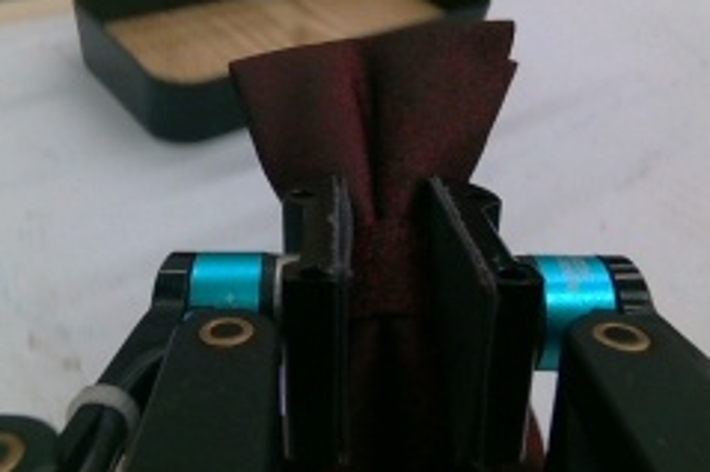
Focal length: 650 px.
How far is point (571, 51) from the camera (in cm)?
37.9
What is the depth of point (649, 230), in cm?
25.9
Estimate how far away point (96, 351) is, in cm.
18.5
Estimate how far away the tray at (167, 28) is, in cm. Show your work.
Physical size ~ 19.5 cm
Edges: (93, 72), (484, 11)
Size in the image = sqrt((484 - 93)**2 + (72 - 11)**2) = 396 px
Depth = focal length * physical size / size in the image = 650 * 19.5 / 396 = 32.0 cm
